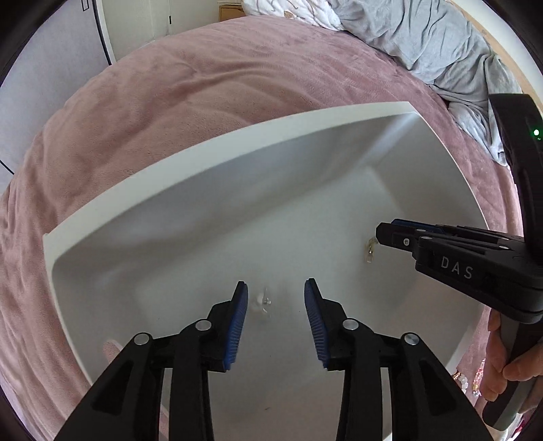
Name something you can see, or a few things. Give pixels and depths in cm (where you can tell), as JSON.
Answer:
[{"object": "pink blanket", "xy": [170, 85], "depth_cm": 19.6}, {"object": "white box", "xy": [210, 159], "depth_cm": 7.9}, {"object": "earring", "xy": [370, 251], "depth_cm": 19.2}, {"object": "grey crumpled sheet", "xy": [424, 37]}]

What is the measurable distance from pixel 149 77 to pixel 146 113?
0.077 metres

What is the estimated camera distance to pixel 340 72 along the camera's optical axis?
0.976 ft

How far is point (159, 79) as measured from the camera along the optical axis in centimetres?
19.1

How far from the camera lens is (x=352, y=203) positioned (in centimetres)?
20.5

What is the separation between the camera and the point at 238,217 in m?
0.153

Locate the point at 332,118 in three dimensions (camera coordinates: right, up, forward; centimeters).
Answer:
(3.4, 6.6, 10.3)

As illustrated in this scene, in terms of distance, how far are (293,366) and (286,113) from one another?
267mm

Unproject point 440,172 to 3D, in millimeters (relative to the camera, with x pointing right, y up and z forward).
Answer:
(164, 60, 149)

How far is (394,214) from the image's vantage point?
21.5cm

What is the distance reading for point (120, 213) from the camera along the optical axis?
0.066 meters

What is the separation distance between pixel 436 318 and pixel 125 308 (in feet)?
1.046

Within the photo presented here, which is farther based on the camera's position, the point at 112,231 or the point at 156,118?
the point at 156,118

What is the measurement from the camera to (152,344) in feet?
0.211

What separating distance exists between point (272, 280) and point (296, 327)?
4.5cm

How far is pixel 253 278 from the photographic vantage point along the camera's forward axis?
0.164 m

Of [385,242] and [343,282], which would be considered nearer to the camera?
[385,242]

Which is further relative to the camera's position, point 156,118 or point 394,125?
point 156,118
